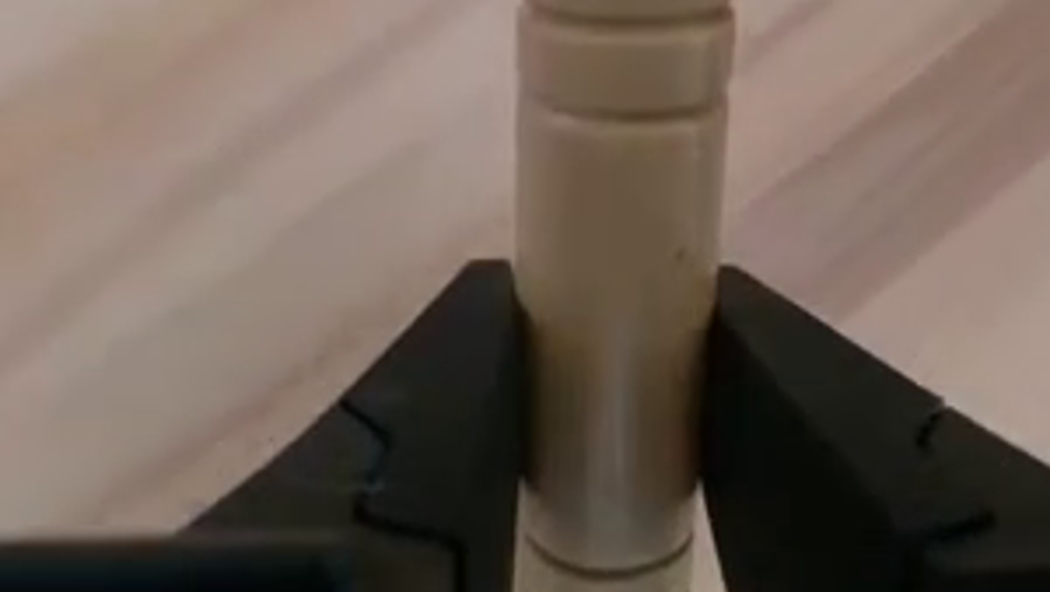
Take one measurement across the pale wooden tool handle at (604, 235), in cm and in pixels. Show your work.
Real span ≈ 1.6 cm
Opposite edges: (519, 235), (715, 237)
Span in the image = √((715 - 519)² + (237 - 235)²) = 196 px
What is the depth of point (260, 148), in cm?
19.4
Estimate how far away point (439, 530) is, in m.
0.06
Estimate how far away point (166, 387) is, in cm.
18.7
